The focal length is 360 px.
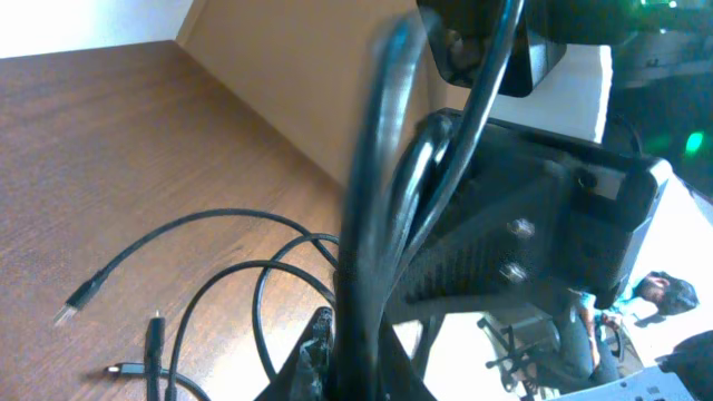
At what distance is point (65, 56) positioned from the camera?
576mm

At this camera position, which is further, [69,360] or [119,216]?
[119,216]

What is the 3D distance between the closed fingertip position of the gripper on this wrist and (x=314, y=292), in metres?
0.536

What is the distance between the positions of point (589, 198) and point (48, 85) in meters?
0.682

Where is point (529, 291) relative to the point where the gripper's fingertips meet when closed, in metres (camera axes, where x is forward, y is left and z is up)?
(0.039, -0.065, 0.000)

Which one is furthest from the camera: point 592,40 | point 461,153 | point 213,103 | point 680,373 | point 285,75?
point 285,75

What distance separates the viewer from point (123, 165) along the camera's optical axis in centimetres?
51.8

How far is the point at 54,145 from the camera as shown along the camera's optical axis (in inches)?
18.37

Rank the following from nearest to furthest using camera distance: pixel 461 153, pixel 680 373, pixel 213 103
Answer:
pixel 461 153, pixel 680 373, pixel 213 103

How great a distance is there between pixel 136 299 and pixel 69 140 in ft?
0.814

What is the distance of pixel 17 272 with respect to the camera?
35.6 centimetres

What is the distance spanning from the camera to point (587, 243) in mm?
133

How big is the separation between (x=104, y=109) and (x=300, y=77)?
0.394 meters

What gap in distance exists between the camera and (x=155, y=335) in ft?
1.318

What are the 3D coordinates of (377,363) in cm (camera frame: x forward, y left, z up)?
(6.6, -0.4, -3.0)

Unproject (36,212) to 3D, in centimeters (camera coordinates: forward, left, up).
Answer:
(40.2, 36.1, -1.2)

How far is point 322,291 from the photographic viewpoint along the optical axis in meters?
0.618

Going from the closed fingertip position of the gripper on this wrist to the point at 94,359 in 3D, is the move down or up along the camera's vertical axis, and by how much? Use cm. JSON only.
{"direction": "down", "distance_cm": 12.2}

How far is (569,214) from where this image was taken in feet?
0.424

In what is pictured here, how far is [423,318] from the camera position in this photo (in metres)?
0.127

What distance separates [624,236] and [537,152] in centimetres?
4.1

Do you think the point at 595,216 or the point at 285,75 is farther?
the point at 285,75

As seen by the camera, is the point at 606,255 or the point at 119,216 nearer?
the point at 606,255

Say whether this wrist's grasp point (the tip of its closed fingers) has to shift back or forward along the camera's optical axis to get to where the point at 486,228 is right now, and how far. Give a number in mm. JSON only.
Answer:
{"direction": "forward", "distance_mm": 26}

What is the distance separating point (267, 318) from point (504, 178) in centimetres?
46.5

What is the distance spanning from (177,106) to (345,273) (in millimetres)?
728

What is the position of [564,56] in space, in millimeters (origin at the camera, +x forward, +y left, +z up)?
(128, -74, 52)
